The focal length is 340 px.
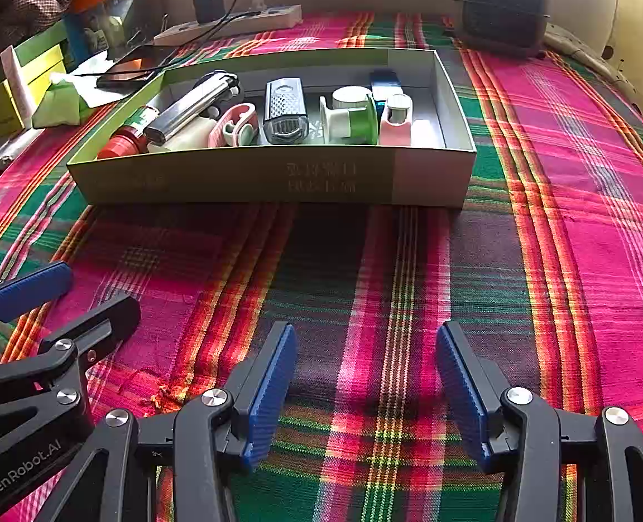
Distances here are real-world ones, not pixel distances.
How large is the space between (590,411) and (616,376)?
0.072 feet

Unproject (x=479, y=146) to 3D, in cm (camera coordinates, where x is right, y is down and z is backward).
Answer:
(10.0, -7.3, -19.4)

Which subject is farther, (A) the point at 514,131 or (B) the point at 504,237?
(A) the point at 514,131

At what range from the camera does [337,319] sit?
13.2 centimetres

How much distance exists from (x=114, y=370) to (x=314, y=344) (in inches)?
3.56

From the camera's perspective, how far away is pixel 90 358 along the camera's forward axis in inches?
4.01

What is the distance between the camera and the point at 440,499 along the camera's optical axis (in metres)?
0.09

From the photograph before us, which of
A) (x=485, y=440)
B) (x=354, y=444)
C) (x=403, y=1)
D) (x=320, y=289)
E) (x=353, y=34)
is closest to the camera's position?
(x=485, y=440)

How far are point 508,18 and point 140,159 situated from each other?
0.40 metres

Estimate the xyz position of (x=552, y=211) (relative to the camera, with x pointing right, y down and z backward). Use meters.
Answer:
(0.124, -0.026, -0.154)

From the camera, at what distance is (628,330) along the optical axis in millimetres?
106

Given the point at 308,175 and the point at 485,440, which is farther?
the point at 308,175

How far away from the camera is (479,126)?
0.686ft

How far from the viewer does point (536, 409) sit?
0.06 m

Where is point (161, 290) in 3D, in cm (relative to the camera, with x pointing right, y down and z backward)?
(-7.6, 1.4, -14.9)

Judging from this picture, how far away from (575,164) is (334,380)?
205 mm

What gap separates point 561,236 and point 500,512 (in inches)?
5.71

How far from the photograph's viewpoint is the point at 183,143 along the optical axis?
18.8 cm

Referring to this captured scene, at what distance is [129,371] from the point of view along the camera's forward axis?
0.12 metres

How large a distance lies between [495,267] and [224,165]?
13.5cm

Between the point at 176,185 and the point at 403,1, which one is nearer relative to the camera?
the point at 176,185

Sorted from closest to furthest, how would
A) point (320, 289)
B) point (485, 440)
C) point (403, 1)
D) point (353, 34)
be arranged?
1. point (485, 440)
2. point (320, 289)
3. point (353, 34)
4. point (403, 1)

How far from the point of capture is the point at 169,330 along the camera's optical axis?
136 millimetres
